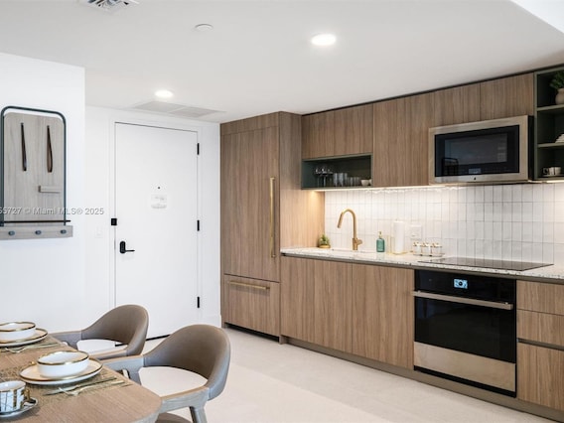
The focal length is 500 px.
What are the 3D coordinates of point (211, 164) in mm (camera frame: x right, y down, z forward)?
(-806, -536, 5728)

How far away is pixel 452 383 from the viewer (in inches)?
144

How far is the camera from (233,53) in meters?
3.13

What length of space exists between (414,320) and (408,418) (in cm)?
86

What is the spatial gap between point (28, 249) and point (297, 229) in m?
2.66

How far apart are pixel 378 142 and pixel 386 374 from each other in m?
1.98

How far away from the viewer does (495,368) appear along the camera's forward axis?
3376mm

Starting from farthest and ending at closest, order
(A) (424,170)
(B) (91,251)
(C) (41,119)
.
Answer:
(B) (91,251), (A) (424,170), (C) (41,119)

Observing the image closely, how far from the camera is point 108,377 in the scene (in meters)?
1.79

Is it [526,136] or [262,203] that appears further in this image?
[262,203]

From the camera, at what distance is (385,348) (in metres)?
4.07

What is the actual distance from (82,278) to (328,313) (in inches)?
84.9

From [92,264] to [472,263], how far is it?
3.42 m

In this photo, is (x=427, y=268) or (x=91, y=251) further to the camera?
(x=91, y=251)

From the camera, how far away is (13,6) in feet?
8.04

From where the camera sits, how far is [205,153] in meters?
5.67

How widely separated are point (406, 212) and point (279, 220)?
1.25 metres

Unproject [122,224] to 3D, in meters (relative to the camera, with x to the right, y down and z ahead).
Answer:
(-1.59, 0.13, 5.06)

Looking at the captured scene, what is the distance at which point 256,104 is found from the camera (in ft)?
15.5

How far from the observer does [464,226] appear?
4.20 m

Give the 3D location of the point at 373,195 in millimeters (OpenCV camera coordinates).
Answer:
(904, -161, 4917)

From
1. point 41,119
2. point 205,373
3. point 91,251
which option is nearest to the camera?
point 205,373

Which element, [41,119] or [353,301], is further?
[353,301]
